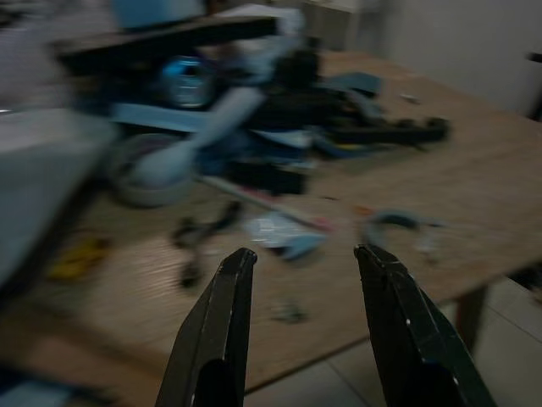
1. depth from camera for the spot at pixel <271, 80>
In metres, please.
Approximately 0.495 metres.
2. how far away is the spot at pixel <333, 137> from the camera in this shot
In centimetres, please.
It's roughly 41.1 centimetres from the lens.
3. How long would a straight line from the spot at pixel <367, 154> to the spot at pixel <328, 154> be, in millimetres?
Somewhere around 51 millimetres.
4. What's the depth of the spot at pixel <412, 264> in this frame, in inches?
Its depth is about 11.7 inches.
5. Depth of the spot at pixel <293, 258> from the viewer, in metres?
I'd estimate 0.291 metres.
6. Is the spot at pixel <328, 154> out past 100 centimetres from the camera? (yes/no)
no
